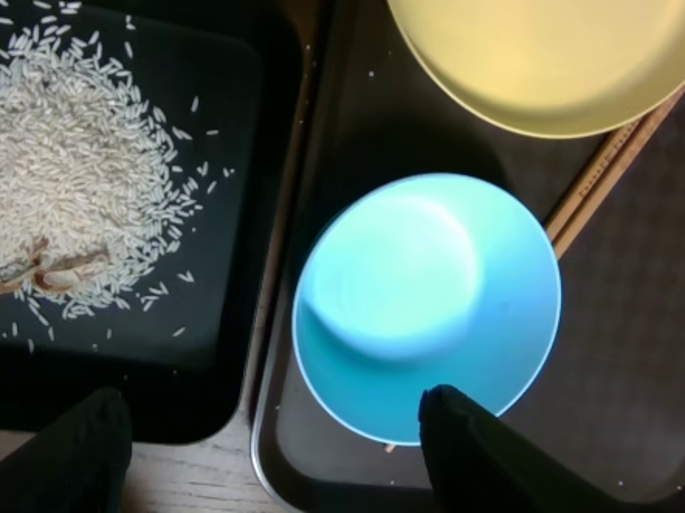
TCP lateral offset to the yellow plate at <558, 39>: 14.2 cm right
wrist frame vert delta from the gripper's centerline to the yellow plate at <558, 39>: 5.0 cm up
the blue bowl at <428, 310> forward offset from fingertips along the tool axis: 14.8 cm
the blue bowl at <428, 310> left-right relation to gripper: Right
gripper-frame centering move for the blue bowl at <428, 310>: 8.2 cm right, 7.9 cm down
